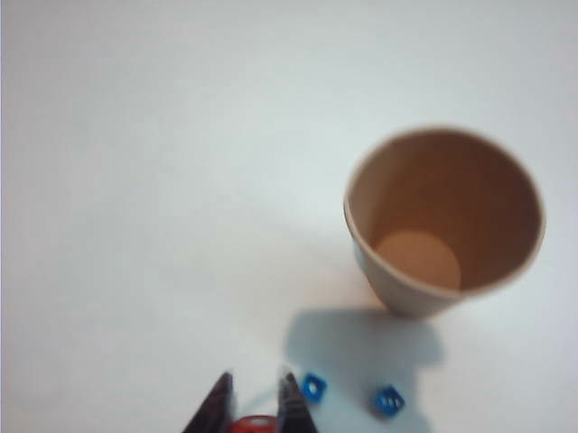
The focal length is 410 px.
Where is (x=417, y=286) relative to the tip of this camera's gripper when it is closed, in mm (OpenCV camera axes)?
(56, -10, 61)

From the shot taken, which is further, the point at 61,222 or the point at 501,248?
the point at 61,222

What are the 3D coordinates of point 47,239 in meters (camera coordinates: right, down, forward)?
(-0.178, 0.017, 0.298)

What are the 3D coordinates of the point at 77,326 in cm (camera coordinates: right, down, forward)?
(-14.1, 7.2, 26.8)

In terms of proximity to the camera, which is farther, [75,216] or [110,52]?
[110,52]

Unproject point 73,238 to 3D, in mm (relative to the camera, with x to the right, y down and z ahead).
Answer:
(-158, 17, 295)

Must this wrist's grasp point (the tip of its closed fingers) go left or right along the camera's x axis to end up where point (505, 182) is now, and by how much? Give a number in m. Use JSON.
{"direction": "right", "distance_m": 0.100}

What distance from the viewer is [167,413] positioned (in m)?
0.238

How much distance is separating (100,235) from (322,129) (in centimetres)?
17.8

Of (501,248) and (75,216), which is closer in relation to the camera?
(501,248)

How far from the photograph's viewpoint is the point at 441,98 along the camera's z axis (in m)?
0.301

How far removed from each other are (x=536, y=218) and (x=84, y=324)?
0.263 m

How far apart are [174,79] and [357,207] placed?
0.228 m

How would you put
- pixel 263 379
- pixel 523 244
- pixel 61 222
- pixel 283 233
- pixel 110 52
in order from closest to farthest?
pixel 523 244
pixel 263 379
pixel 283 233
pixel 61 222
pixel 110 52

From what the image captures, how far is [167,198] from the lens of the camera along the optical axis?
0.979 feet

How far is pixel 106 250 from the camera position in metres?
0.288

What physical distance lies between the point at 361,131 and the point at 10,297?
0.271 metres

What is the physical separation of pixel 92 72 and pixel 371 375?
0.332 meters

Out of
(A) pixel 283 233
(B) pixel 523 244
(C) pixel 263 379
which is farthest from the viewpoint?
(A) pixel 283 233

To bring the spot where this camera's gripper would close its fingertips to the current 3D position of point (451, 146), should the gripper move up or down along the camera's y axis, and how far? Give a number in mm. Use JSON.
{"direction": "up", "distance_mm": 68}

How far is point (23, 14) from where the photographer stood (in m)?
0.406

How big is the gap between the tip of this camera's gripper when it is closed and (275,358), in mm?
155

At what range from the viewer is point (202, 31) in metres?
0.362

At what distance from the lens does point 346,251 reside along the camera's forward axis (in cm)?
26.4

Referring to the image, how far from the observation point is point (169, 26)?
0.370m

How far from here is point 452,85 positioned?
0.304 m

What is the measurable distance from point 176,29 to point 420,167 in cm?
27.6
